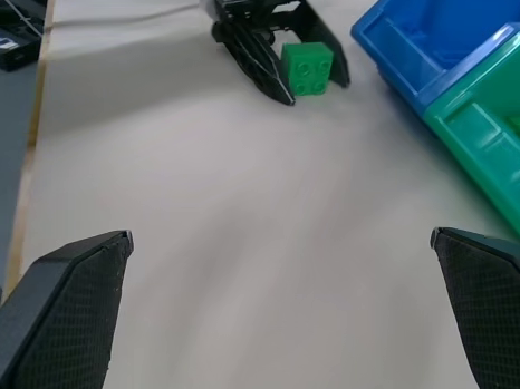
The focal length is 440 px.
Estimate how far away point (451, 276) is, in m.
0.095
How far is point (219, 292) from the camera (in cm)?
19.1
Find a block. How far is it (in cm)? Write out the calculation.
Position in the image: (308, 68)
Edge pixels: (307, 42), (307, 95)
Apparent span = 95 - 42 = 53 px
Actual span ≈ 3.5 cm
Distance from the camera = focal length * actual span / apparent span = 440 * 3.5 / 53 = 29.1 cm
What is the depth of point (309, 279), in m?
0.201
